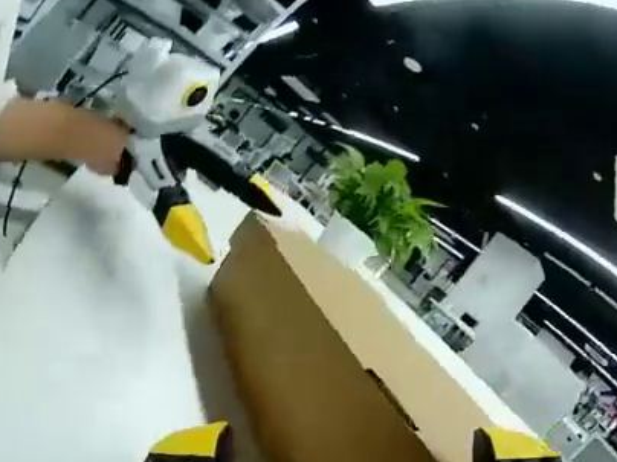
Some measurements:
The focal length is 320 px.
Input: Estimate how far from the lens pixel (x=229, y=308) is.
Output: Pixel (x=229, y=308) is at a depth of 260 mm.
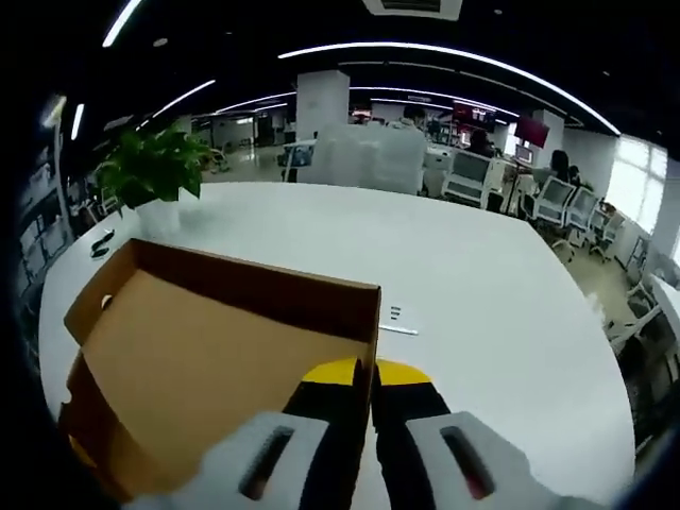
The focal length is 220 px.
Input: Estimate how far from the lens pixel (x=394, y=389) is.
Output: Pixel (x=394, y=389) is at a depth of 77 mm.
